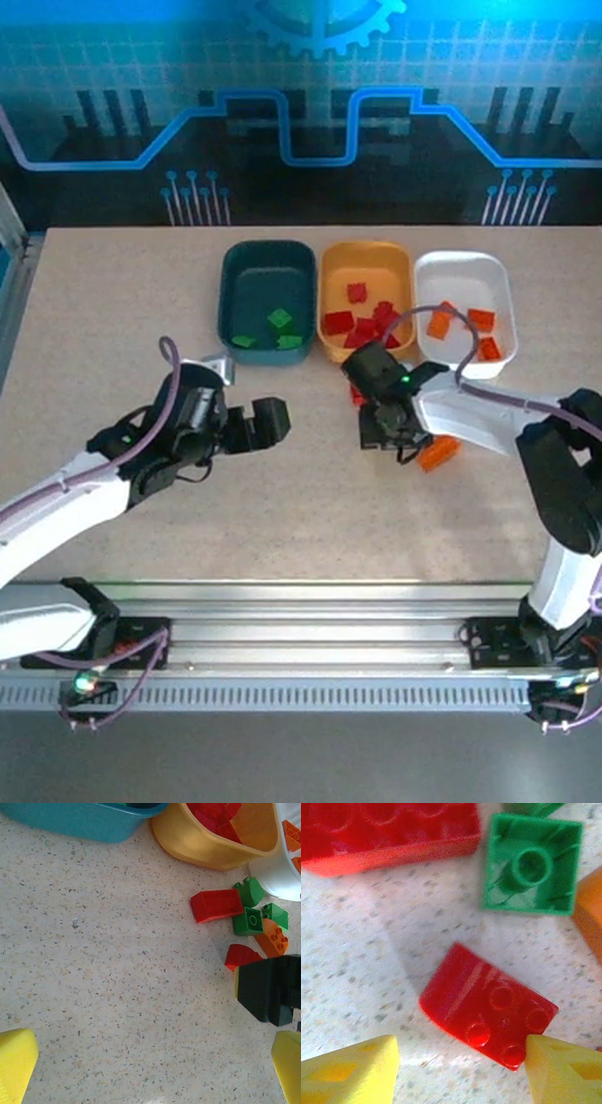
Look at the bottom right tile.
Which side of the fingers is the curved red lego at pixel column 487, row 1004 on, and how far over?
=> right: 1.0cm
How much should the claw move across and up or down to aim at the larger red brick at pixel column 382, row 831?
A. right: 2.7cm, down: 7.3cm B. right: 2.7cm, up: 7.3cm C. left: 2.7cm, down: 7.3cm D. left: 2.7cm, up: 7.3cm
=> D.
Does aligning the hand with the green brick at pixel column 531, row 866 involve moving right?
A. Yes B. No
=> A.
Estimate how much forward motion is left before the fingertips draw even with the larger red brick at pixel column 382, row 831.
A. 2.4cm B. 1.3cm
=> A.
